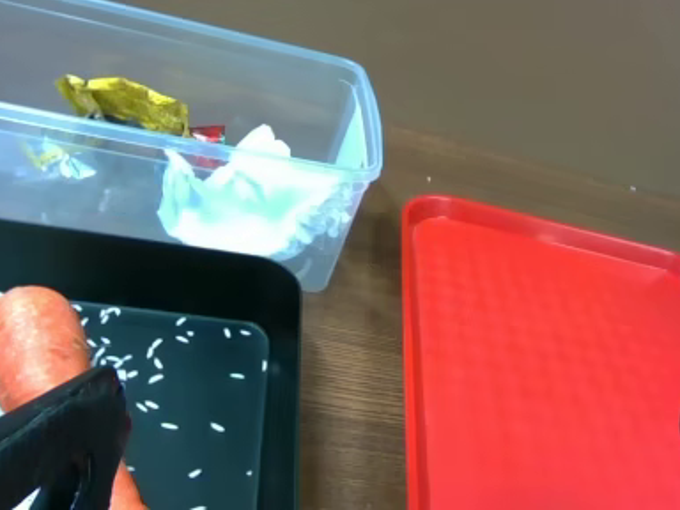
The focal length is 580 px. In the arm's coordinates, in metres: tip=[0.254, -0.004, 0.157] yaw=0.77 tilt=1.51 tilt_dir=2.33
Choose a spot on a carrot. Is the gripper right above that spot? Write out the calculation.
Carrot: at (32, 356)
Spot straight below the gripper: below the image
Error right in the image ≈ -0.117 m
Error up in the image ≈ 0.099 m
Image right, in the arm's axes = (cos(yaw), sin(yaw)) = (cos(0.77), sin(0.77)) = (0.718, 0.696)
Image up, in the arm's axes = (-sin(yaw), cos(yaw)) = (-0.696, 0.718)
Move = error right × image right + error up × image up = -0.117 × (0.718, 0.696) + 0.099 × (-0.696, 0.718) = (-0.153, -0.010) m
Goal = tip + move = (0.254, -0.004) + (-0.153, -0.010) = (0.101, -0.014) m
Length of the move = √((-0.153)² + (-0.010)²) = 0.153 m
Lined up (within 0.02 m)? 0.153 ≥ 0.02, so no
